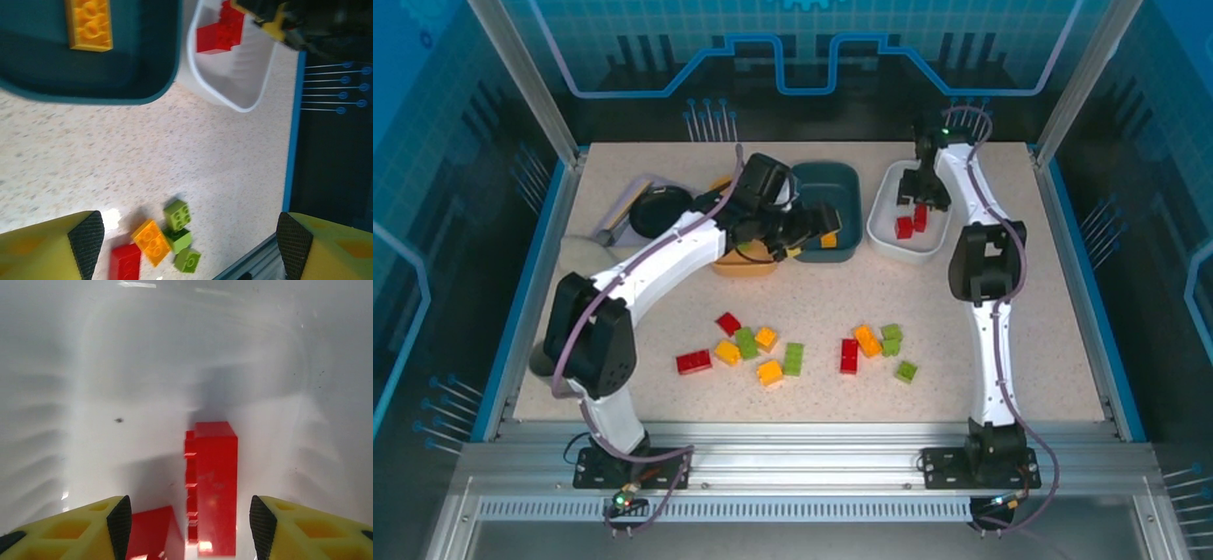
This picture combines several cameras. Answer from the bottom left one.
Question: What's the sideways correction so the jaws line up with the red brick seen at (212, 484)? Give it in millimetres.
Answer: right: 10

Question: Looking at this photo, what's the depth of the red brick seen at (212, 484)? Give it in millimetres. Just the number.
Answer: 105

